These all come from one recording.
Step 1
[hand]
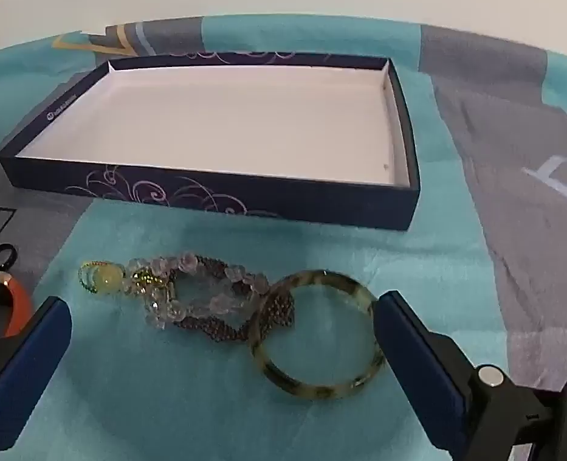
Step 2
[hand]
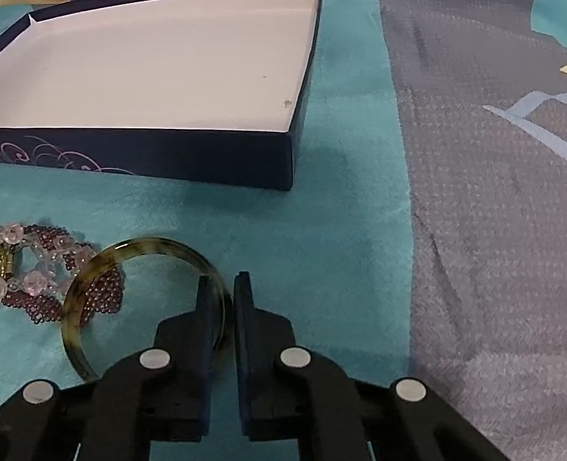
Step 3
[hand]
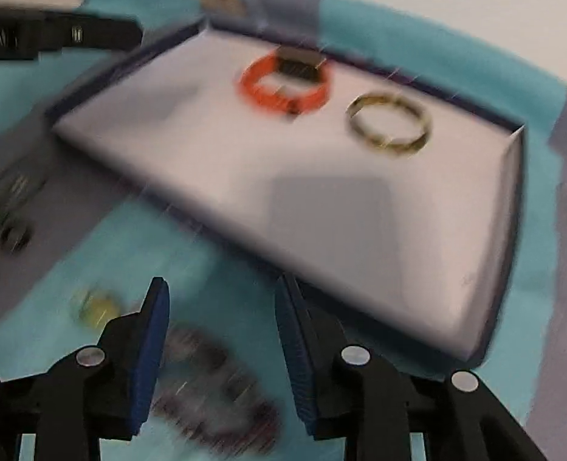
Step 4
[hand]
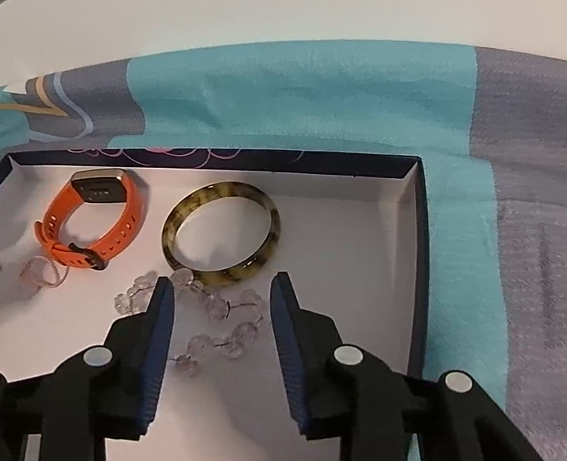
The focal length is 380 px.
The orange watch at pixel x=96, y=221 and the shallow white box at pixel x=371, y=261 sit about 16.3 cm from each other.
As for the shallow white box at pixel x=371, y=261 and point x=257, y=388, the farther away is the shallow white box at pixel x=371, y=261.
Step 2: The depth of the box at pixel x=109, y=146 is 14.9 cm.
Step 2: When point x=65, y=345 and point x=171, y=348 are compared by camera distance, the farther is point x=65, y=345.
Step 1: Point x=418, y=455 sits 12.4 cm from the camera.
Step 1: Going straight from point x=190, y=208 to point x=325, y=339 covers 11.4 cm.
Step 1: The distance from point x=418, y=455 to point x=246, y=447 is 6.9 cm.
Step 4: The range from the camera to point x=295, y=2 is 20.8 cm.
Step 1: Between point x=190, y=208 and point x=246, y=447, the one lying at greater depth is point x=190, y=208.
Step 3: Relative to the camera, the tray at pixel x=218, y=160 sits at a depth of 22.8 cm.
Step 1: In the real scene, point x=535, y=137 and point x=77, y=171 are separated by 36.8 cm, point to point.
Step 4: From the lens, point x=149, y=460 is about 12.6 cm away.
